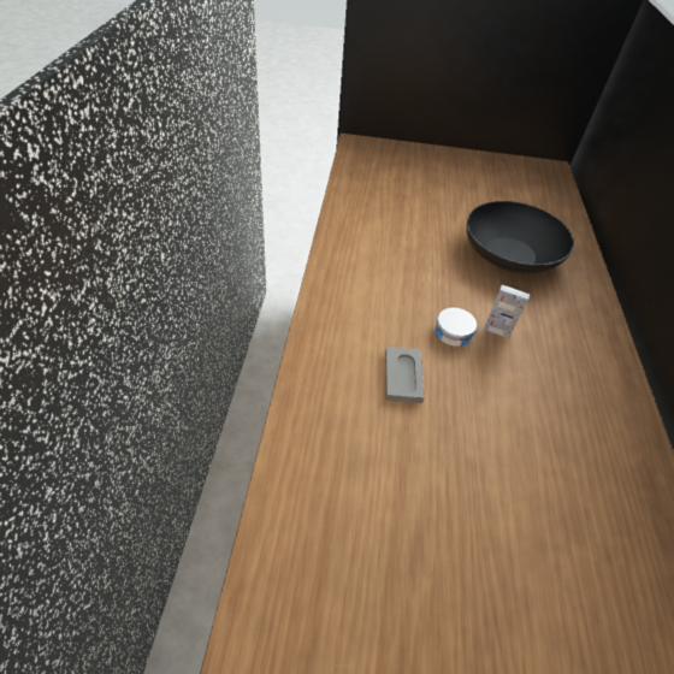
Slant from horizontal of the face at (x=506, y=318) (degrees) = 90
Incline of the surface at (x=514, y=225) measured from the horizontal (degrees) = 35
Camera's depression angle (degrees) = 48
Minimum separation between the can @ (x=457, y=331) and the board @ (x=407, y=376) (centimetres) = 6
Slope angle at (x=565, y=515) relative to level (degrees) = 0
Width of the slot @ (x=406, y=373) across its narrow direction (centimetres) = 3
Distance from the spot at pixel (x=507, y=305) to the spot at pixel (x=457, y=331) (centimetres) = 11
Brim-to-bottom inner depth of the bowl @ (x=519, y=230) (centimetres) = 7
